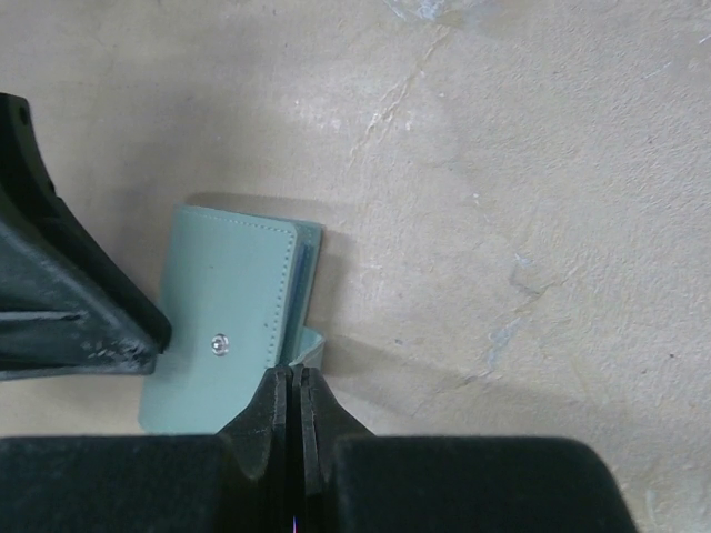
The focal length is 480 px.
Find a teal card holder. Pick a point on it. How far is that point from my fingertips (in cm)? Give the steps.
Where the fingertips would meet: pixel (293, 391), depth ≈ 14.6 cm
Teal card holder: pixel (242, 258), depth ≈ 18.9 cm
Ahead = object depth - fingertip depth = 18.9 - 14.6 = 4.3 cm
Right of the fingertips ≈ -2.1 cm
Down from the fingertips ≈ -4.1 cm
Distance = √(ahead² + right² + down²) = √(4.3² + (-2.1)² + (-4.1)²) = 6.3 cm
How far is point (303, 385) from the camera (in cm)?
13.0
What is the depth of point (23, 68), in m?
0.302
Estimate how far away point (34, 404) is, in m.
0.280
